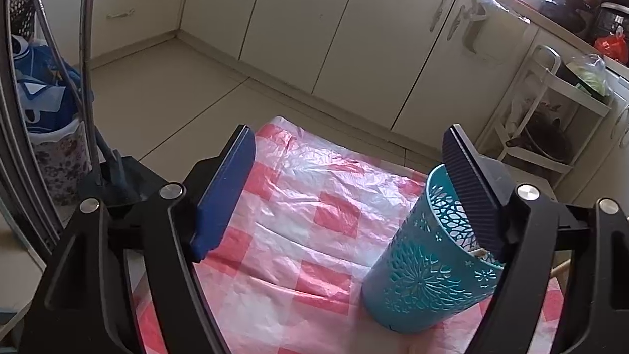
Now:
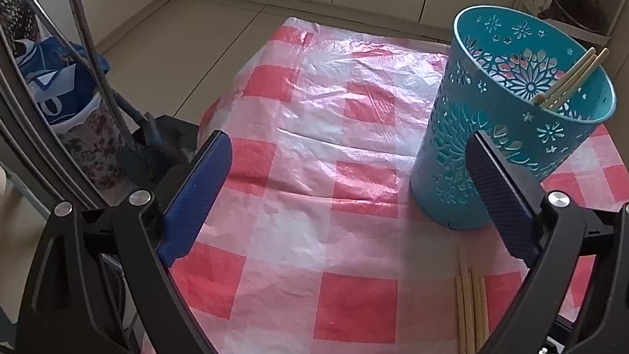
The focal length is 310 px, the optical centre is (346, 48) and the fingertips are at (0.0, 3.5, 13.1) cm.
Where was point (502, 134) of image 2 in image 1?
[447, 271]
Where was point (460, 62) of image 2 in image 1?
[424, 214]
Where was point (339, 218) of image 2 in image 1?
[297, 307]
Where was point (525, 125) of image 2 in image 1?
[466, 268]
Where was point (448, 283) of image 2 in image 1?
out of view
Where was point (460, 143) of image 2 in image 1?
[412, 270]
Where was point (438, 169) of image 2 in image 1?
[390, 284]
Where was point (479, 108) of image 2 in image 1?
[432, 250]
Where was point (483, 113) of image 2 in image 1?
[435, 255]
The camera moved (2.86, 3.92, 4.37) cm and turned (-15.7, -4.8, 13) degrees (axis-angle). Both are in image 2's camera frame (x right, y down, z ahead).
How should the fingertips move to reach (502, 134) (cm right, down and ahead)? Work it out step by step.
In image 1: (447, 271)
Lens distortion: too large to triangulate
Depth: about 15.2 cm
Right of the camera: about 8.7 cm
Down from the camera: about 4.8 cm
Offset = (right, down, depth) - fingertips = (8.7, 4.8, 15.2) - (0.0, 3.5, 13.1) = (8.7, 1.3, 2.1) cm
Between the fingers? no
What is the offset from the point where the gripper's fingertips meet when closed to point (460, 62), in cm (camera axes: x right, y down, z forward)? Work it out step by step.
In image 1: (424, 214)
Lens distortion: too large to triangulate
Depth: about 17.2 cm
Right of the camera: about 6.6 cm
Down from the camera: about 0.8 cm
Offset = (right, down, depth) - fingertips = (6.6, 0.8, 17.2) - (0.0, 3.5, 13.1) = (6.6, -2.7, 4.1) cm
Between the fingers? no
